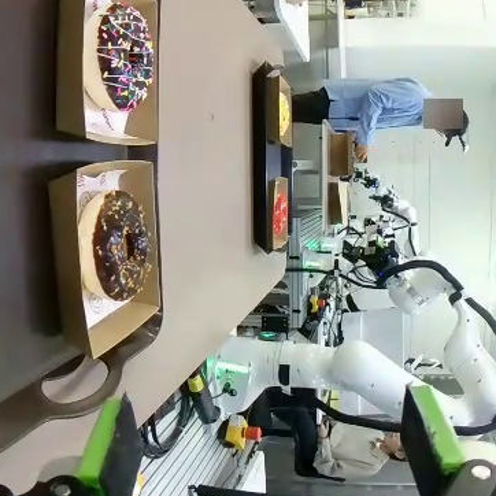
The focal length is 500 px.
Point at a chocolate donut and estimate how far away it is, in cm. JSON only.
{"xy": [113, 232], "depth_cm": 38.6}
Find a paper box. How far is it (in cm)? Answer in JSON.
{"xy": [96, 339], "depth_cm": 37.9}
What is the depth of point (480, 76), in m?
4.523
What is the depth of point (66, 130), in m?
0.335
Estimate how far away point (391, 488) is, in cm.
409.9
